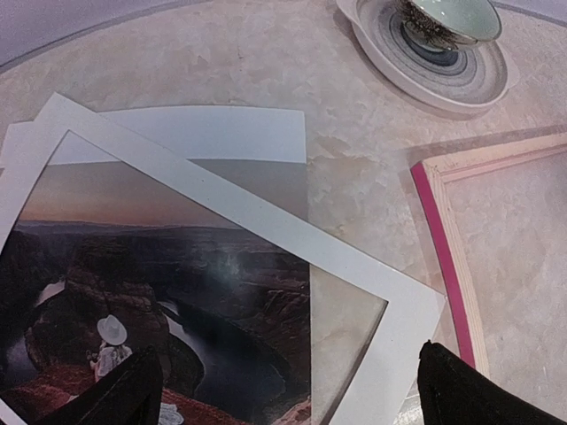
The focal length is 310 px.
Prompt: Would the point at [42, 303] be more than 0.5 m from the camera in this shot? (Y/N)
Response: N

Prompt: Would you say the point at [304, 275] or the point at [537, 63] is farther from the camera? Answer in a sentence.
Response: I'd go with the point at [537, 63].

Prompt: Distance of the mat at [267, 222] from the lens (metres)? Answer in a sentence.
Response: I'd estimate 0.224 m.

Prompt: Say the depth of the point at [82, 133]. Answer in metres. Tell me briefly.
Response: 0.228 m from the camera.

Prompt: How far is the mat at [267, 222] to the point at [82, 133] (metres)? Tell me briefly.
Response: Somewhere around 0.180 m.

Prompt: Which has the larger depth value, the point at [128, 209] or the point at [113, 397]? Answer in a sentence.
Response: The point at [128, 209] is farther.

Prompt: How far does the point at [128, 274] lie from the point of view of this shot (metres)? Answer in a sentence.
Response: I'd estimate 0.205 m.

